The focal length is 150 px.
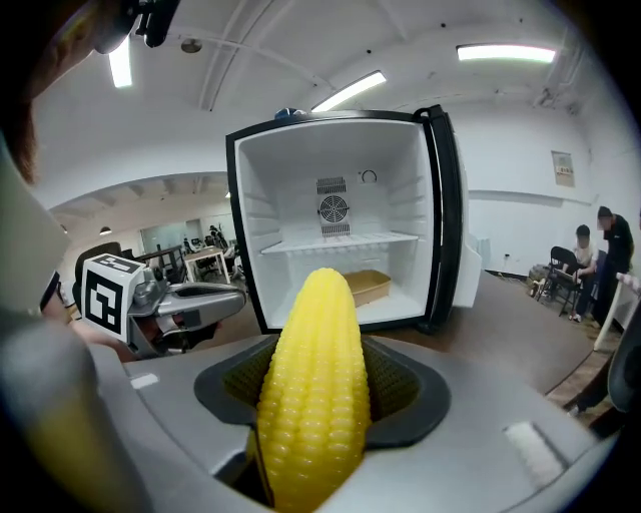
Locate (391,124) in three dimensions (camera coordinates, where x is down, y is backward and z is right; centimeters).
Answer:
(-26.7, -23.2, 14.3)

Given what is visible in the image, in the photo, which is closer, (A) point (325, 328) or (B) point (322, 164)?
(A) point (325, 328)

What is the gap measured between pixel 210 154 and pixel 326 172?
2524mm

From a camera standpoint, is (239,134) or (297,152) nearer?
(239,134)

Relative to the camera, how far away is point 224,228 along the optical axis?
439.9 cm

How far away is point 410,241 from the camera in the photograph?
34.9cm

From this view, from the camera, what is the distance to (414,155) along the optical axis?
0.27m

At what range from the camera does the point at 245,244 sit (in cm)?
29.5

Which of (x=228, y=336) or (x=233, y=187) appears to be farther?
(x=228, y=336)

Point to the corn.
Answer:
(312, 401)

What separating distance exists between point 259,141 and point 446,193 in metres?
0.39

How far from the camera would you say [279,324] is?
345mm

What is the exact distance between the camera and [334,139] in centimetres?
29.1

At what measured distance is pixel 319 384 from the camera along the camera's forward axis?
2.59 inches

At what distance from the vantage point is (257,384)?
0.231 ft

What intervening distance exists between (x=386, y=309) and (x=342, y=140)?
42.0 centimetres

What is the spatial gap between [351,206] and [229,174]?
0.35m

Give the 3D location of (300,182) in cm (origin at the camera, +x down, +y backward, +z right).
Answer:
(-23.7, -45.8, -6.3)
